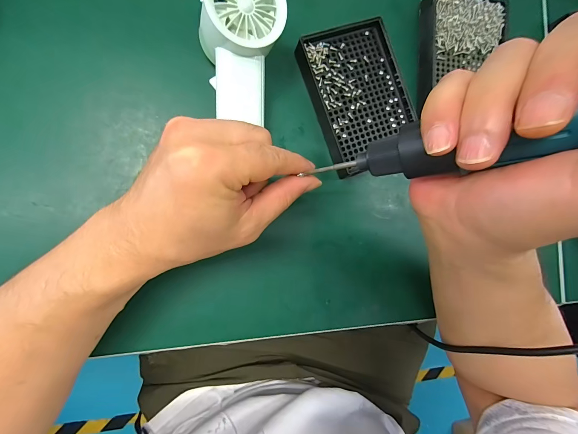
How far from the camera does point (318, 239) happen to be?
280 millimetres

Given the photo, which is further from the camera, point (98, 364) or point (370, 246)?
point (98, 364)

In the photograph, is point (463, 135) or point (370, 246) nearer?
point (463, 135)

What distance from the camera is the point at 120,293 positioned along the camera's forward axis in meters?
0.174

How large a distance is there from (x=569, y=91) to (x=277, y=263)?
220mm

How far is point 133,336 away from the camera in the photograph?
23.1 cm

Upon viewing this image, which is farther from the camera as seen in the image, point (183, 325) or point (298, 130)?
point (298, 130)

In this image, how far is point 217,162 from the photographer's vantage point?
0.141m

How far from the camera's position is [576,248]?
32.9cm

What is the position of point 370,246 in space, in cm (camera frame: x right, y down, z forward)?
(8.4, 3.0, 28.7)

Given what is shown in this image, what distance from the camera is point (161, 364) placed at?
1.292ft

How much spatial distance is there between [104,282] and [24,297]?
0.048 m

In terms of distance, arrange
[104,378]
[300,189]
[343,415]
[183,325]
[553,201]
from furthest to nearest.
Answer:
[104,378], [343,415], [183,325], [300,189], [553,201]

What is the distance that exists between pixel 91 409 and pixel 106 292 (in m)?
1.141

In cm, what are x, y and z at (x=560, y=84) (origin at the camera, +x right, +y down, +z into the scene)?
(9.5, -4.6, 9.7)

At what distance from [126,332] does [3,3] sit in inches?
11.75

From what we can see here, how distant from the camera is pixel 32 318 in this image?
0.520 feet

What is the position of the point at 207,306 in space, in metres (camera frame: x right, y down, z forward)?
(-0.075, 0.083, 0.257)

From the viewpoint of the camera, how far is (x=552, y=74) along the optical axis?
9.9cm

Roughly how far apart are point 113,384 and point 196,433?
949 mm

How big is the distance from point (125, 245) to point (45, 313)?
0.061m

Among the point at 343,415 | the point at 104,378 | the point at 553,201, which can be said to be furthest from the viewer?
the point at 104,378

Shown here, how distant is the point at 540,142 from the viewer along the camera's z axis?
0.115 m
